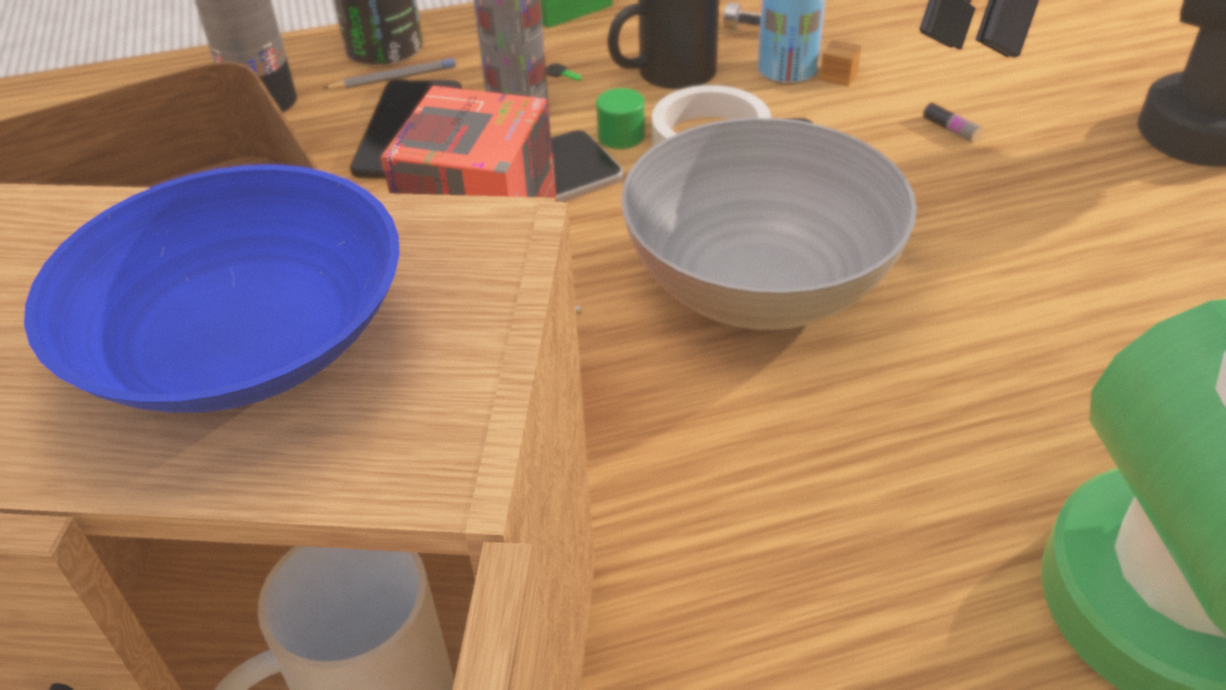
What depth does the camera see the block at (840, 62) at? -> 928 millimeters
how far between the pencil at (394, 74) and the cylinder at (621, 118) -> 240 millimeters
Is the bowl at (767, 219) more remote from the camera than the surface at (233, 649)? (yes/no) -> Yes
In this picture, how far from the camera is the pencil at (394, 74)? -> 967 millimeters
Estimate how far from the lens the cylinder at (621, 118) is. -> 858 millimeters
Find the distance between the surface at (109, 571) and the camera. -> 550 millimeters
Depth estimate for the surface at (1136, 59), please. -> 957 millimeters
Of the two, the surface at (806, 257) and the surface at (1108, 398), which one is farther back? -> The surface at (806, 257)
